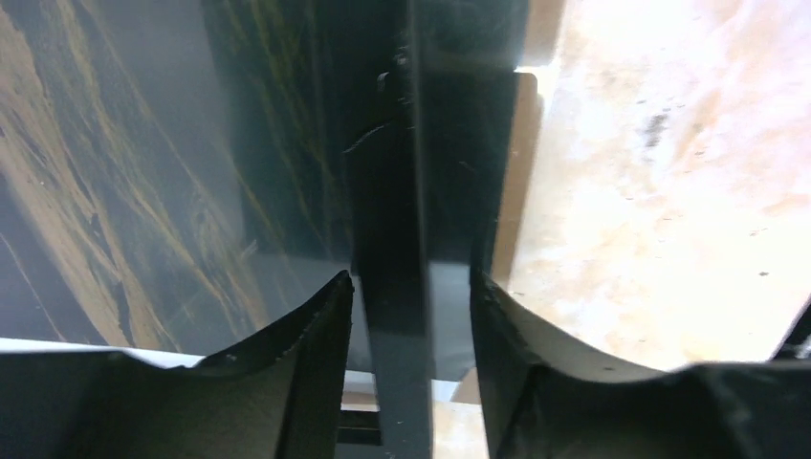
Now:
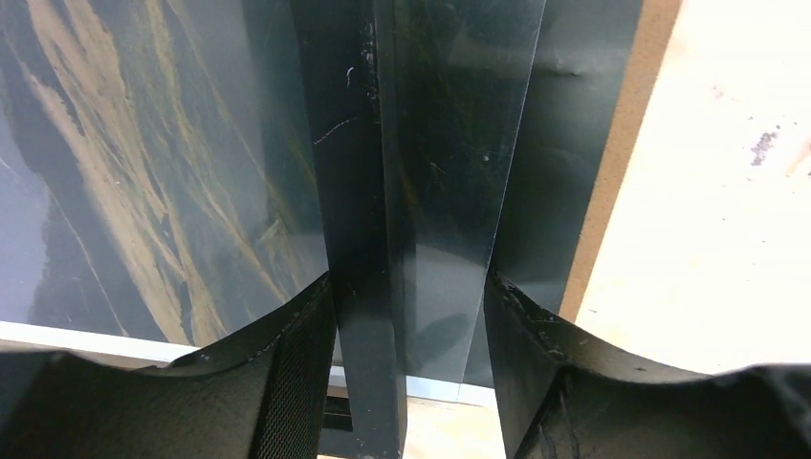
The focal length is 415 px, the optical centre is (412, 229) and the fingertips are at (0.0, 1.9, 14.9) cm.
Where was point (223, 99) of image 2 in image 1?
[142, 97]
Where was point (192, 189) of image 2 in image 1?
[119, 188]
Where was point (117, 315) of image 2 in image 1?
[51, 318]
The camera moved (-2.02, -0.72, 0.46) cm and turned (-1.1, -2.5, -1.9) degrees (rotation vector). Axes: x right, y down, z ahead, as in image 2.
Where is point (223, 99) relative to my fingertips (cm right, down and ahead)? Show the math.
Match in image 1: (142, 97)
Lens distortion: small
Without the rotation = (142, 97) rotated by (1.1, 2.5, 1.9) degrees = (170, 83)
Disparity in x = 170 - 223 = -53 px
Pixels from centre = 170 - 412 = -242 px
Depth = (focal length * move right - pixels from centre * move ahead) / disparity = (415 * (-2.02) - (-242) * 0.46) / (-53) = (-838.3 - (-111.32)) / (-53) = -726.98 / (-53) = 13.7 cm
Right of the camera = (x - centre x) * depth / focal length = (223 - 412) * 13.7 / 415 = -6.2 cm
Down from the camera = (y - centre y) * depth / focal length = (99 - 229) * 13.7 / 415 = -4.3 cm
From the fingertips = (right, down, depth) - fingertips = (-6.2, -4.3, 13.7) - (0.0, 1.9, 14.9) = (-6.2, -6.2, -1.2) cm
Between the fingers? no
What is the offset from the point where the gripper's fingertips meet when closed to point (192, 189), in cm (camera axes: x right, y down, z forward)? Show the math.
Match in image 1: (119, 188)
Lens distortion: small
Without the rotation = (119, 188) rotated by (1.1, 2.5, 1.9) degrees = (146, 172)
Disparity in x = 146 - 192 = -46 px
Pixels from centre = 146 - 412 = -266 px
Depth = (focal length * move right - pixels from centre * move ahead) / disparity = (415 * (-2.02) - (-266) * 0.46) / (-46) = (-838.3 - (-122.36)) / (-46) = -715.94 / (-46) = 15.6 cm
Right of the camera = (x - centre x) * depth / focal length = (192 - 412) * 15.6 / 415 = -8.3 cm
Down from the camera = (y - centre y) * depth / focal length = (189 - 229) * 15.6 / 415 = -1.5 cm
From the fingertips = (right, down, depth) - fingertips = (-8.3, -1.5, 15.6) - (0.0, 1.9, 14.9) = (-8.3, -3.4, 0.7) cm
Between the fingers? no
